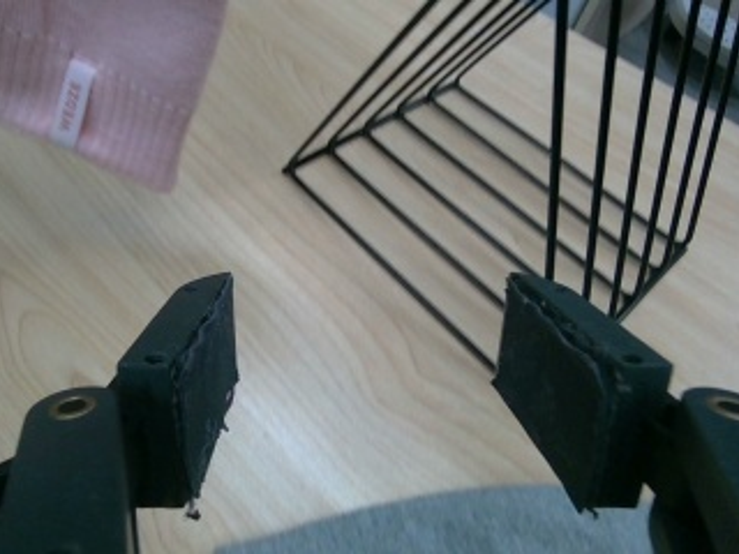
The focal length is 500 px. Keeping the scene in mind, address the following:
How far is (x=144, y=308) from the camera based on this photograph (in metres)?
0.24

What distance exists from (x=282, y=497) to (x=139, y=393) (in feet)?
0.51

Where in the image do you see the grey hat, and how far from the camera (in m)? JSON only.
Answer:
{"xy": [391, 525], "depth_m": 0.198}

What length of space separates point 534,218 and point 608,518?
0.558 ft

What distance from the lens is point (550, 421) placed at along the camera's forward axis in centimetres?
8.4

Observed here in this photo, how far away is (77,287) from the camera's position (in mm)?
235

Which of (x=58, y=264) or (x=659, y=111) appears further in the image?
(x=659, y=111)

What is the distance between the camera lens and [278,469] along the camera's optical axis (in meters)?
0.21

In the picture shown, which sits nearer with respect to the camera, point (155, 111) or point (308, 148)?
point (155, 111)

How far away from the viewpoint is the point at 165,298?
0.791 feet

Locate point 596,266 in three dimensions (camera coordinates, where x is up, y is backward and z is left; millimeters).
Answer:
(6, -306, -132)

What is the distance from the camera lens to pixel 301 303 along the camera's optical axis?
25.4cm

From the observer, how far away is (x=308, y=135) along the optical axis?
1.059 feet

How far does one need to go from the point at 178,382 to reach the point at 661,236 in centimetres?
33.3

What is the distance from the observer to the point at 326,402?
0.23 metres

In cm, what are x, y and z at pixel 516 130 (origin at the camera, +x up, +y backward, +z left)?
(10.2, -35.9, -10.1)

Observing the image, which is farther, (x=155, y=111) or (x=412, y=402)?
(x=412, y=402)

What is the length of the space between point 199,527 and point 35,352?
10.9cm
